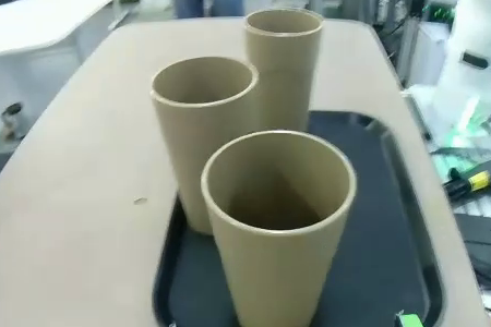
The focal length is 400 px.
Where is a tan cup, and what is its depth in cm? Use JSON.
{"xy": [224, 109], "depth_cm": 28.1}
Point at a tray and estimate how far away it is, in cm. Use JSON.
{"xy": [382, 277], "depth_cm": 36.5}
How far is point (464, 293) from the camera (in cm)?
35.2
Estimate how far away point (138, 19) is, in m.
3.217
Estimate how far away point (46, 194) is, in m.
0.425
